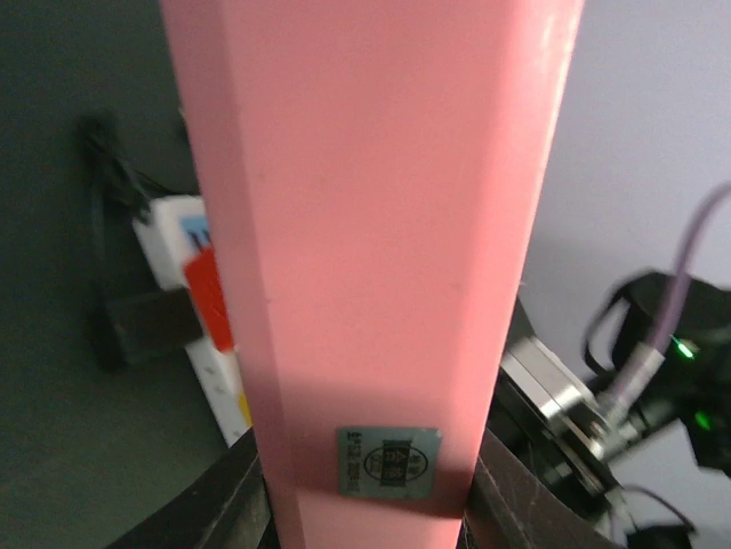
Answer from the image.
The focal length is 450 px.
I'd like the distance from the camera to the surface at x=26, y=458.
20.3 centimeters.
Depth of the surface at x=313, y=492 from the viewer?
6.3 centimeters.
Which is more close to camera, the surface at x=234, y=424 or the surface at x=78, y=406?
The surface at x=78, y=406.
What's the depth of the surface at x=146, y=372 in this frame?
25.8 centimeters.
